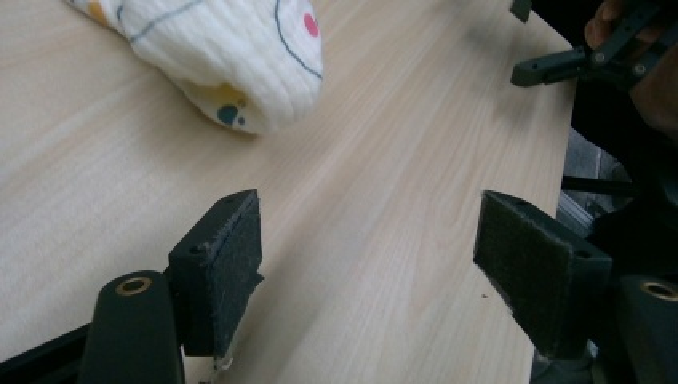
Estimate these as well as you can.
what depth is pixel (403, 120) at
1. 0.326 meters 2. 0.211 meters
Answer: 2. 0.211 meters
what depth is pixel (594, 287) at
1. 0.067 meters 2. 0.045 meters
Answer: 1. 0.067 meters
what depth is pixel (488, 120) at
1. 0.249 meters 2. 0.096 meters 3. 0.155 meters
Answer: 1. 0.249 meters
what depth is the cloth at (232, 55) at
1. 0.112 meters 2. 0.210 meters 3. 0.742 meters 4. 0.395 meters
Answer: 1. 0.112 meters
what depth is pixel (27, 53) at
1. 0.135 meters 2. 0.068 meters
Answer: 1. 0.135 meters
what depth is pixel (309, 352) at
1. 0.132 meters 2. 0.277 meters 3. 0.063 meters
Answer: 1. 0.132 meters
